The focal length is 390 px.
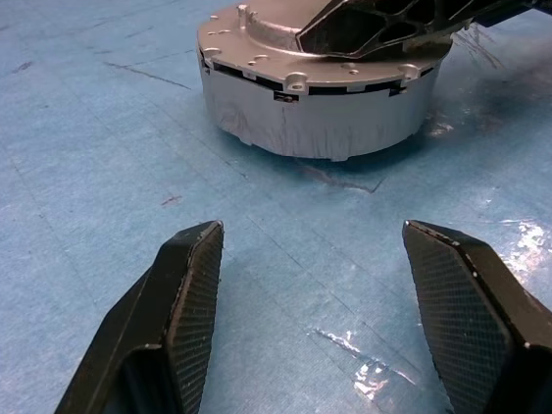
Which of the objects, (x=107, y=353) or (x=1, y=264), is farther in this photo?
(x=1, y=264)

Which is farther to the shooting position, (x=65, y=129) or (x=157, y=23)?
(x=157, y=23)

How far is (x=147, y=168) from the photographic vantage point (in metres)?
0.152

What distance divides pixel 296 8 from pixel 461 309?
11.6 cm

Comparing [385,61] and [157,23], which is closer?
[385,61]

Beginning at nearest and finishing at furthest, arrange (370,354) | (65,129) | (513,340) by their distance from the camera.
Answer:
(513,340)
(370,354)
(65,129)

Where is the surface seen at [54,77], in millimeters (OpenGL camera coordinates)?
(-119, 70, -209)

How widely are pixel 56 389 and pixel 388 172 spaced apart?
0.122 m

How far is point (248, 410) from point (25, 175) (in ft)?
0.410

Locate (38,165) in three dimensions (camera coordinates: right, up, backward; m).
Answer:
(-0.095, 0.017, -0.156)

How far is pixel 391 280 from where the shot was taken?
11.2cm

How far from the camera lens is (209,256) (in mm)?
102

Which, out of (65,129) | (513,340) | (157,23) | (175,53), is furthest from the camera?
(157,23)

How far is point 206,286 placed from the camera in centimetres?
9.7

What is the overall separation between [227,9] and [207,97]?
0.047 meters

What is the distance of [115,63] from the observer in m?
0.218

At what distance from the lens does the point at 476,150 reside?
152 mm

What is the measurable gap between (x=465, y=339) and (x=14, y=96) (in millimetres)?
223

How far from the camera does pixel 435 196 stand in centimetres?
13.5

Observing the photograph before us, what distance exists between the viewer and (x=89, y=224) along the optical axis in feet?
0.433

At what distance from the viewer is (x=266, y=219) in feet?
0.429

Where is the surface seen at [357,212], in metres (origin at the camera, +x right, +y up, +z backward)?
(0.027, -0.002, -0.131)

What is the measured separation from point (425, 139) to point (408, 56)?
0.043m
